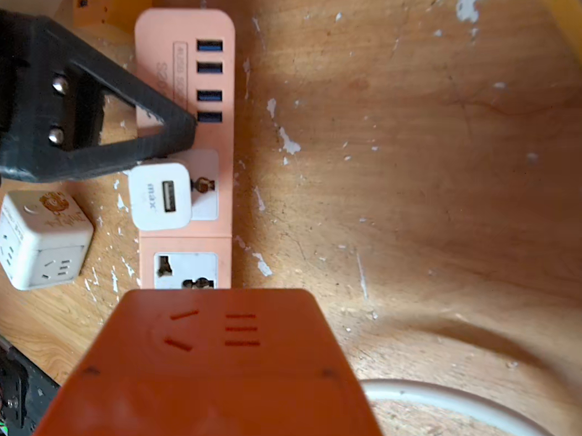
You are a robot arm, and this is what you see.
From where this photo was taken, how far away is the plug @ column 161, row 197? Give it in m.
0.171 meters.
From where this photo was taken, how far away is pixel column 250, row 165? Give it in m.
0.215 meters.
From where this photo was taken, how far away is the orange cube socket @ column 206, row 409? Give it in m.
0.061 meters.
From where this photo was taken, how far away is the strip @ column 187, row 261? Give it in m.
0.189 meters.
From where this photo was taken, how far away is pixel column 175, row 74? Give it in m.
0.183 meters.
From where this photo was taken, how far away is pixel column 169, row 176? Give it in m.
0.168 meters.
